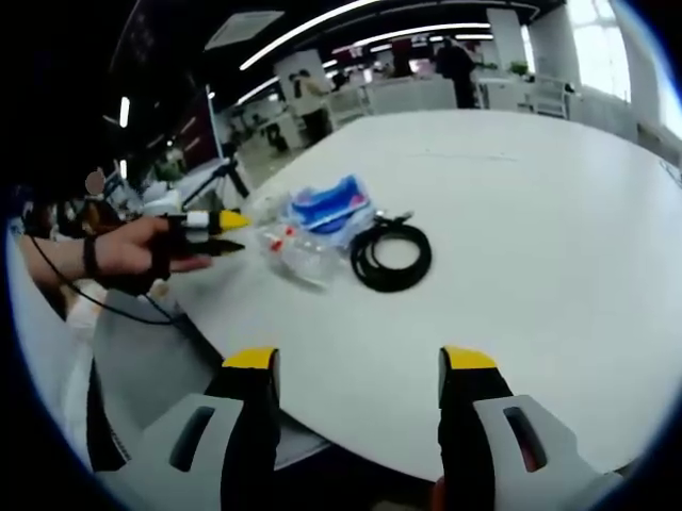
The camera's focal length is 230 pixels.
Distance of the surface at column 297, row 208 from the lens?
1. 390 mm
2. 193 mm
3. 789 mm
1
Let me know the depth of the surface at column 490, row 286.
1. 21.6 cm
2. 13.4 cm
1
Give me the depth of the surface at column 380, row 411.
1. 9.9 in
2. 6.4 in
2
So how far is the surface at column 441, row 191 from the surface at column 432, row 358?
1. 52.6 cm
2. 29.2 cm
2
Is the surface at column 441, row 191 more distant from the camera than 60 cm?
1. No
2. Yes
1
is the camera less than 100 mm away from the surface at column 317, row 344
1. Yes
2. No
2
